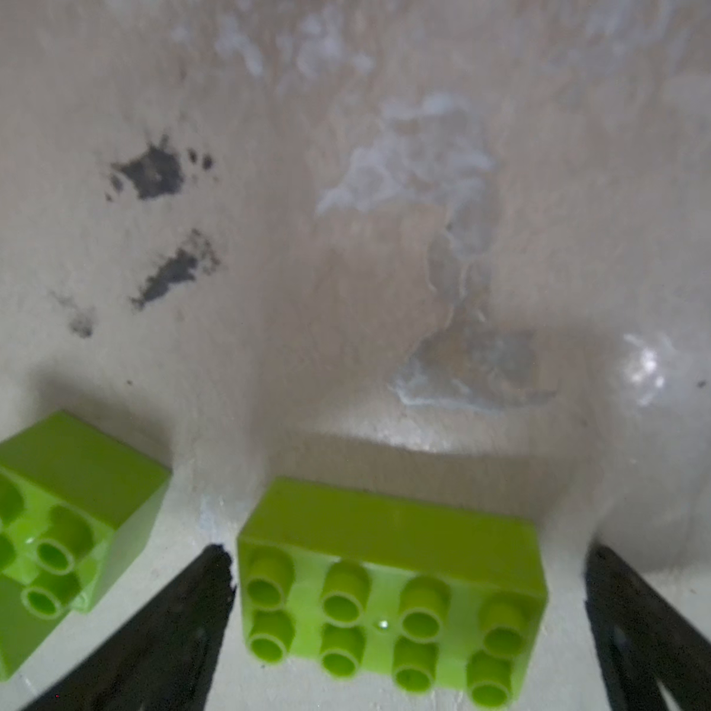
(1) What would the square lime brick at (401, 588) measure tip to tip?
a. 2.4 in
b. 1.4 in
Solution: a. 2.4 in
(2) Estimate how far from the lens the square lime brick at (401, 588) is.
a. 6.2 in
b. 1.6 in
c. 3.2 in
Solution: c. 3.2 in
